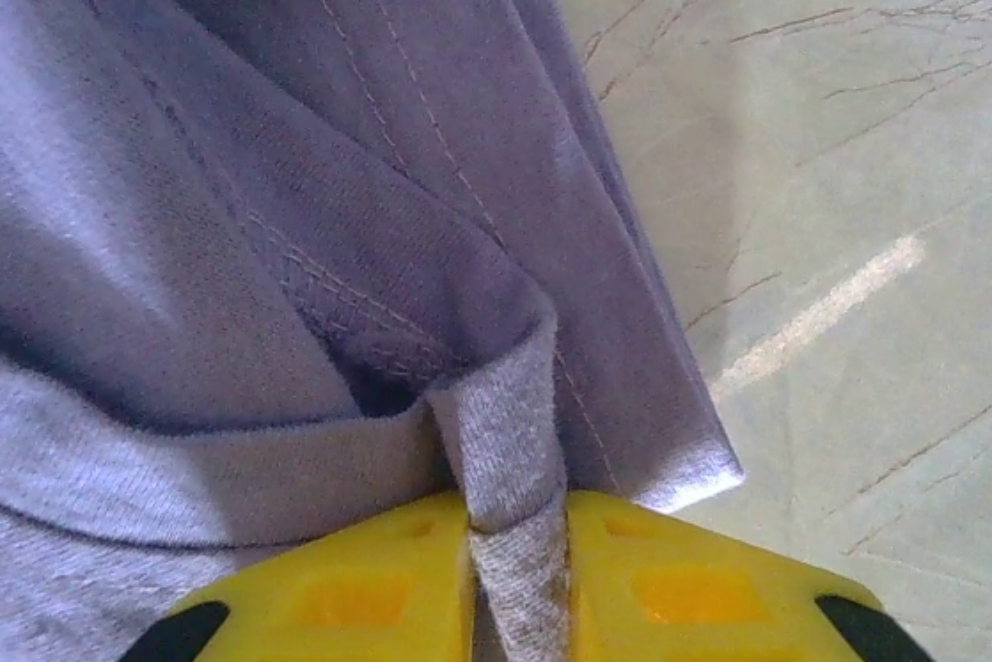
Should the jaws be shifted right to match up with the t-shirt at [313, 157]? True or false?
false
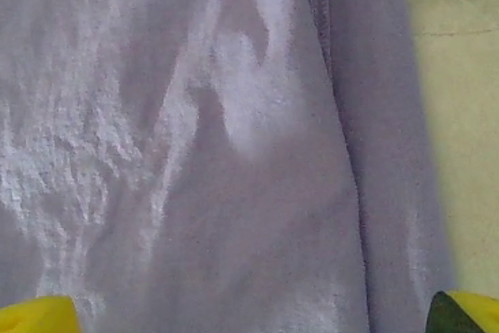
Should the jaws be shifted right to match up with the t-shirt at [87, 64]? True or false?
false
